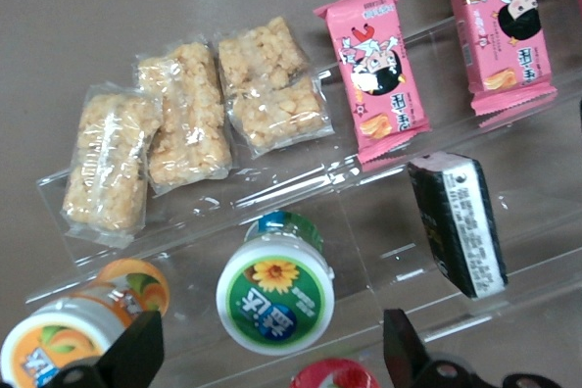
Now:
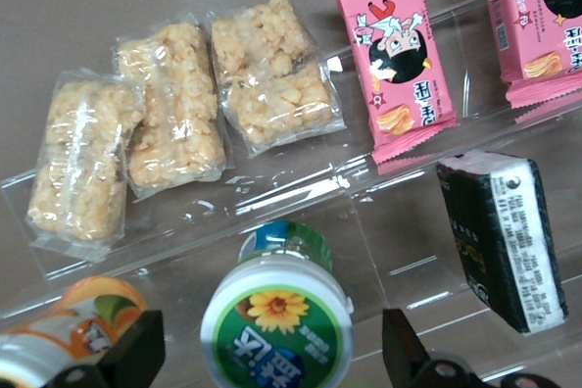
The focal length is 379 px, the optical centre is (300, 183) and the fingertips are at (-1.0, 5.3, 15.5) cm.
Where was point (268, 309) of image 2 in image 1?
[268, 274]
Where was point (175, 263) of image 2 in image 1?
[190, 247]
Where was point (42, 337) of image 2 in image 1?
[92, 300]
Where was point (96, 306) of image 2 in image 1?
[128, 280]
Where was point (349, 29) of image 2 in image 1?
[336, 50]
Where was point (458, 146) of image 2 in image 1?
[428, 148]
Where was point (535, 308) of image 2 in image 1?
[481, 277]
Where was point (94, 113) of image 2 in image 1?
[120, 121]
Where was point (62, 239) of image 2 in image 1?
[92, 229]
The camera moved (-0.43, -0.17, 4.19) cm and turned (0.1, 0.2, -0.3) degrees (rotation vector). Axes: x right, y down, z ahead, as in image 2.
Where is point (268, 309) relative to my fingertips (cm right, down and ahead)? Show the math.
In image 1: (268, 274)
Lens distortion: small
Without the rotation = (268, 274) rotated by (-0.1, -0.2, 0.3) degrees = (266, 275)
Shift in y = 275 - 309 = -34 px
Pixels from centre = 275 - 183 = 92 px
Depth = (focal length * move down - pixels from centre * move ahead) / shift = (379 * (-0.17) - 92 * 4.19) / (-34) = (-64.43 - 385.48) / (-34) = -449.91 / (-34) = 13.2 cm
Right of the camera = (x - centre x) * depth / focal length = (268 - 300) * 13.2 / 379 = -1.1 cm
Down from the camera = (y - centre y) * depth / focal length = (309 - 183) * 13.2 / 379 = 4.4 cm
Offset = (right, down, depth) - fingertips = (-1.1, 4.4, 13.2) - (-1.0, 5.3, 15.5) = (-0.1, -0.9, -2.3) cm
Would closing now pinch that exact spot? maybe
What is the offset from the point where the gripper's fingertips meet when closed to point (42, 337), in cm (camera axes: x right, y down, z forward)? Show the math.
In image 1: (92, 300)
Lens distortion: small
Without the rotation = (92, 300) rotated by (-0.1, -0.2, 0.3) degrees = (90, 300)
Shift in x = 90 - 42 = 48 px
Pixels from centre = 90 - 300 = -210 px
Depth = (focal length * move right - pixels from centre * move ahead) / shift = (379 * (-0.43) - (-210) * 4.19) / 48 = (-162.97 - (-879.9)) / 48 = 716.93 / 48 = 14.9 cm
Right of the camera: about -10.3 cm
Down from the camera: about 6.1 cm
Offset = (right, down, depth) - fingertips = (-10.3, 6.1, 14.9) - (-1.0, 5.3, 15.5) = (-9.3, 0.8, -0.6) cm
Would closing now pinch that exact spot? no
